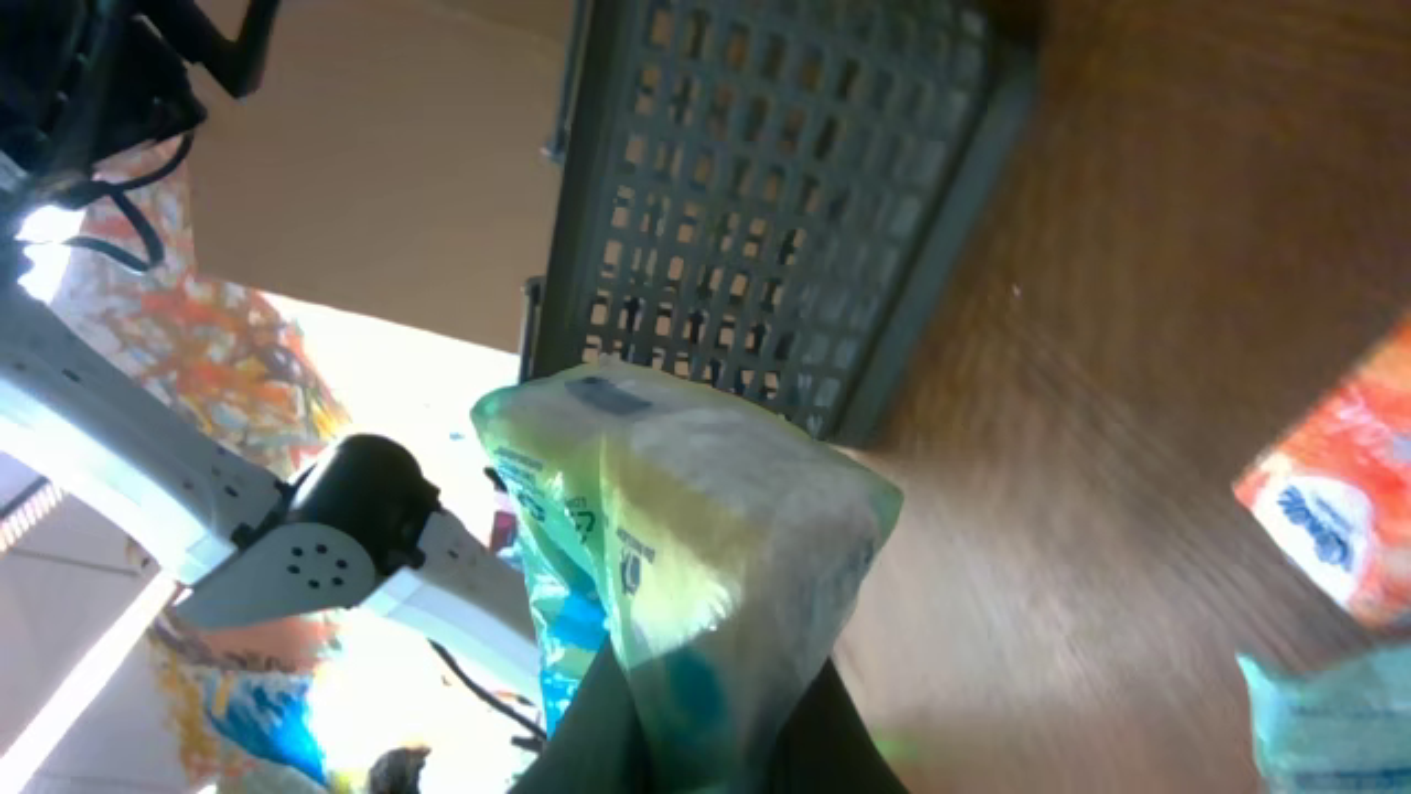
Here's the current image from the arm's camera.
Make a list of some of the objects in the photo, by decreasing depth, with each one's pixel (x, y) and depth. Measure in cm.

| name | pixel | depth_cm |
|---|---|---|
| gray plastic basket | [770, 204] | 47.0 |
| orange snack bag | [1334, 495] | 19.9 |
| teal plastic packet | [1345, 726] | 17.8 |
| teal plastic packet | [722, 552] | 7.2 |

